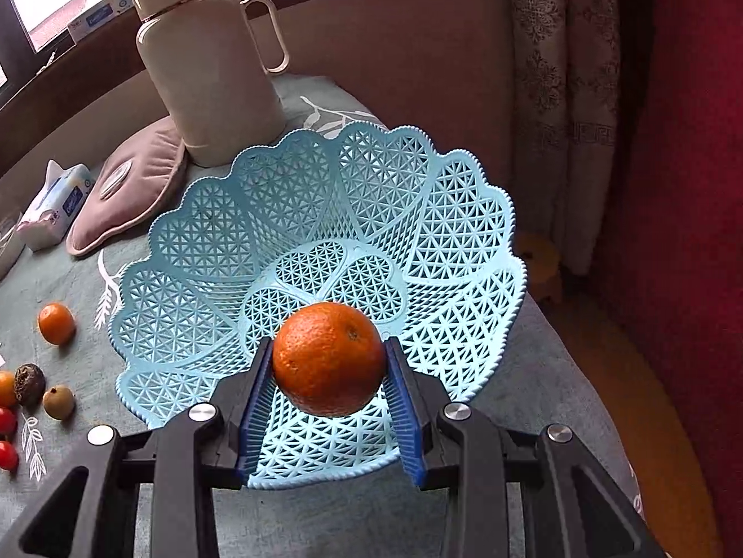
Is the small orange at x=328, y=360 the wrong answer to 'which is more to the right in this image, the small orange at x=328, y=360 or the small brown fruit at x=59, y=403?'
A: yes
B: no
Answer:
B
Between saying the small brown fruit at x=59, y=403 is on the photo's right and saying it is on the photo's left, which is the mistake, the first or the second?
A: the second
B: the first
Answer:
B
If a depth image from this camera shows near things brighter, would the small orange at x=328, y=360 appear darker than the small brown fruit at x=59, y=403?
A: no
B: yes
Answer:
A
